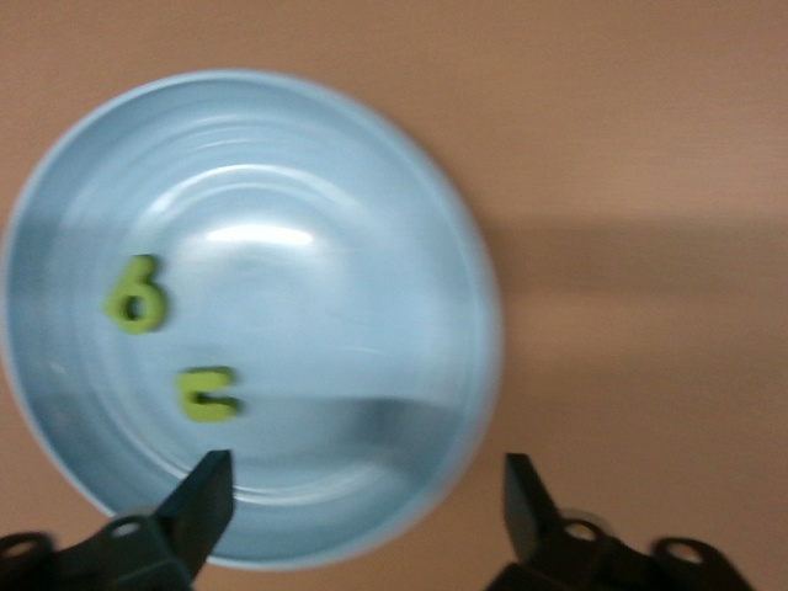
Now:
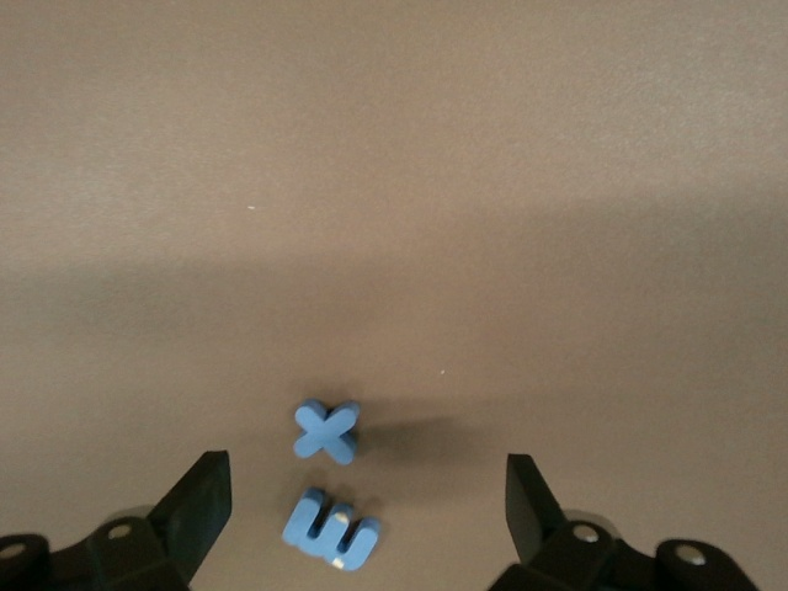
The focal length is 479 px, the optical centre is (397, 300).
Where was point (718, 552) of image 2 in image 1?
on the gripper
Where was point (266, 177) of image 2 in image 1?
out of view
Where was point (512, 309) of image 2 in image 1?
out of view
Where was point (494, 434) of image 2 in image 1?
out of view
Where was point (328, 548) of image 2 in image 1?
out of view
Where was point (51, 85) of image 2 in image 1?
[741, 311]
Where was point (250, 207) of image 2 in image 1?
out of view
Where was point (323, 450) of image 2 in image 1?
out of view
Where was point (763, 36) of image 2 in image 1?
out of view
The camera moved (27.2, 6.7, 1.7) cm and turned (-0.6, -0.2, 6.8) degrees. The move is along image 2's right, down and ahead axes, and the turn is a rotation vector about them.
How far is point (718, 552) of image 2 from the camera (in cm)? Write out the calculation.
Match in image 1: it moves with the camera, so can't triangulate
Depth ≈ 9.7 cm
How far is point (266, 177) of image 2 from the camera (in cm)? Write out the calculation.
Match in image 1: out of view, so can't triangulate
Depth ≈ 18.0 cm
